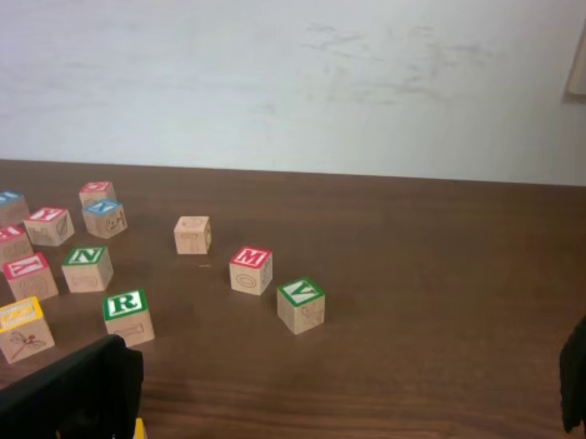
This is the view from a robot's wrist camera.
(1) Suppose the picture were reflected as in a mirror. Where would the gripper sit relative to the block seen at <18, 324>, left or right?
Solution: Left.
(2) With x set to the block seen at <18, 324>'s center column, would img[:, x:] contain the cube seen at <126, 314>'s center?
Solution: Yes.
